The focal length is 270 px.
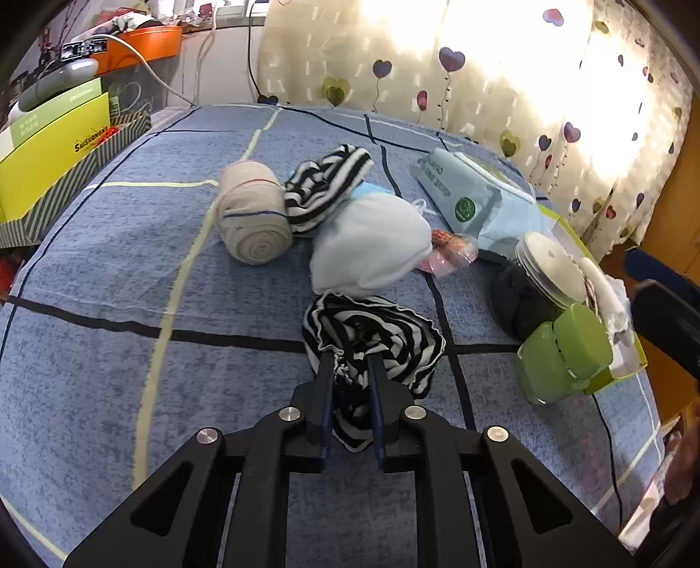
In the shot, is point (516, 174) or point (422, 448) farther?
point (516, 174)

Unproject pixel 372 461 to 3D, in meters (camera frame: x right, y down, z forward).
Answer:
(0.012, 0.078, 0.106)

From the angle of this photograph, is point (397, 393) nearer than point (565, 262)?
Yes

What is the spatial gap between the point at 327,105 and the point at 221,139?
0.29m

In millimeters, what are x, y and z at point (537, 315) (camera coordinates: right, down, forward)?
(132, 15, 153)

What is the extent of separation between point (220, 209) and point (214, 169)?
13.1cm

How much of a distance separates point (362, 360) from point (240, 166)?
150 millimetres

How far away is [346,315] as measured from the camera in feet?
0.43

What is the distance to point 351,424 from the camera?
0.10 metres

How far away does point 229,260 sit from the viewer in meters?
0.16

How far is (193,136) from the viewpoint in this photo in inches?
10.89

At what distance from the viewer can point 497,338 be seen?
0.17m

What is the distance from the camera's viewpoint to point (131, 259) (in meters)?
0.14

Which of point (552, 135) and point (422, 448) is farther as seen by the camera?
point (552, 135)

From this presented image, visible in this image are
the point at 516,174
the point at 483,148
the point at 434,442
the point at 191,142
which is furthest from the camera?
the point at 483,148

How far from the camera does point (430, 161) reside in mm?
276

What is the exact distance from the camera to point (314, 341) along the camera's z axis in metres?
0.13

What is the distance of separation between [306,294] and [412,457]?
114mm

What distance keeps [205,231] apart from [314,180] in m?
0.09

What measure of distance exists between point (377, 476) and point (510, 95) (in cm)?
75.5

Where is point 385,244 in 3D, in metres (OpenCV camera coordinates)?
(0.018, -0.023, 0.125)

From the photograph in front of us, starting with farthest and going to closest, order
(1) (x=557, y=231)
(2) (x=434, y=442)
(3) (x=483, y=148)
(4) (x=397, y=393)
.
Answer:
(3) (x=483, y=148), (1) (x=557, y=231), (4) (x=397, y=393), (2) (x=434, y=442)

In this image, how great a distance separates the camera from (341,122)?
16.15 inches
